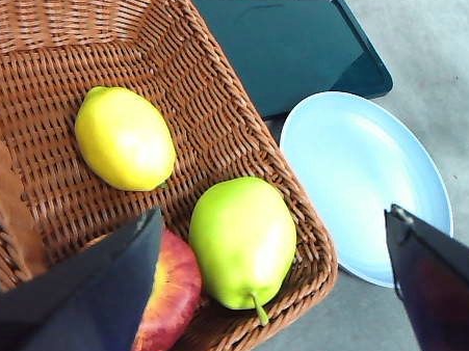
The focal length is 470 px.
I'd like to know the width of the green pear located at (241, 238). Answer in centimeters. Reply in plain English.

Edge to edge, the green pear located at (241, 238) spans 7.0 cm.

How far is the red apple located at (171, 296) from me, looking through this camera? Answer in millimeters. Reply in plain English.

Along the camera's viewing axis, the red apple located at (171, 296) is 259 mm out.

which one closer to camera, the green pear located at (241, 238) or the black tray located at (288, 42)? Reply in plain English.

Comparing how far the green pear located at (241, 238) and the black tray located at (288, 42) are from the camera, the nearer is the green pear.

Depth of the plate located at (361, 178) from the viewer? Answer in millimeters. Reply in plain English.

The plate located at (361, 178) appears at a camera distance of 479 mm.

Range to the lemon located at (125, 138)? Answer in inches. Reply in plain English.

Along the camera's viewing axis, the lemon located at (125, 138) is 11.8 in out.

